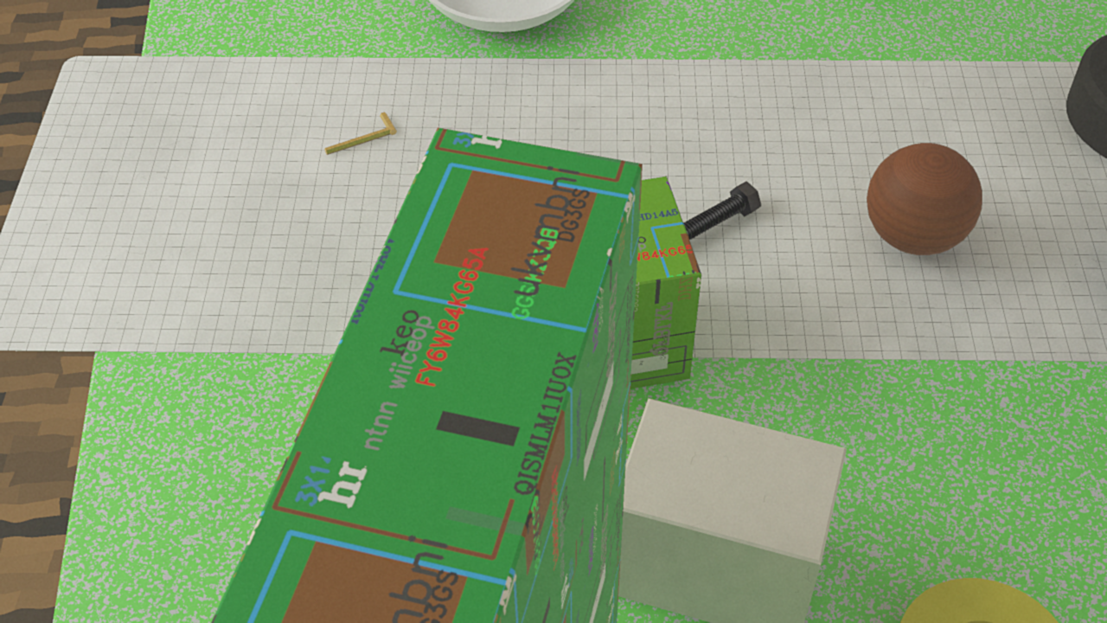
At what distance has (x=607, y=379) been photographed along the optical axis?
1.209ft

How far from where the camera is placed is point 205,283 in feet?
2.31

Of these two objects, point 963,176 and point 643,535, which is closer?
point 643,535

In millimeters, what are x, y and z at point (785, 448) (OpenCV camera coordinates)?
(93, 55, 552)

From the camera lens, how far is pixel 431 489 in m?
0.29

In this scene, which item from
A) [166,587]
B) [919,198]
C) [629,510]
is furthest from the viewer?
[919,198]

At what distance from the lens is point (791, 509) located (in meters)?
0.53

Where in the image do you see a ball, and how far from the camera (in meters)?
(924,199), 0.670 meters

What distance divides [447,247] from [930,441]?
0.37m

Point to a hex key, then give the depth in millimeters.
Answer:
[364, 138], 766 millimeters

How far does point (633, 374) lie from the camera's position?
0.65 meters

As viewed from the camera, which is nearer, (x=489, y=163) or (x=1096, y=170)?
(x=489, y=163)

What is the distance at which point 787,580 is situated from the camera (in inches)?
21.12

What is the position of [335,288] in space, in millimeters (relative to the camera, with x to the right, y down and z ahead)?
(-111, -12, 701)

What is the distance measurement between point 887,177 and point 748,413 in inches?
5.48

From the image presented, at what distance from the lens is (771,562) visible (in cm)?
53.0

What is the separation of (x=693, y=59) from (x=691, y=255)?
0.780 ft

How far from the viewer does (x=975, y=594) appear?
0.57m

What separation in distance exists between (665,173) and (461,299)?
0.44m
